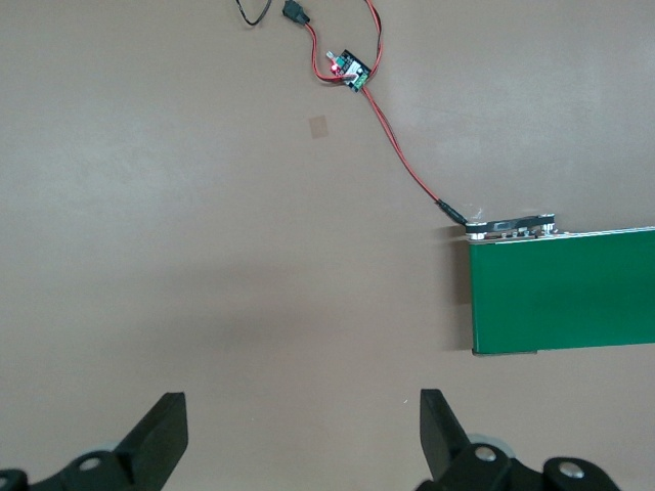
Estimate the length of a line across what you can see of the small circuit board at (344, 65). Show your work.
Real span ≈ 6.7 cm
Edges: (328, 51), (365, 83)
Span in the image = √((365 − 328)² + (83 − 51)²) = 49 px
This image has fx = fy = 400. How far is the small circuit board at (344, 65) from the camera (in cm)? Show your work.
Depth = focal length × real span ÷ span in the image = 400 × 6.7 ÷ 49 = 54.7 cm
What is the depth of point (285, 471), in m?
0.653
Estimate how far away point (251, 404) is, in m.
0.639
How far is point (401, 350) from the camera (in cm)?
60.7
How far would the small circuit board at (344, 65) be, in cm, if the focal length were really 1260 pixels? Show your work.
Depth = focal length × real span ÷ span in the image = 1260 × 6.7 ÷ 49 = 172.3 cm
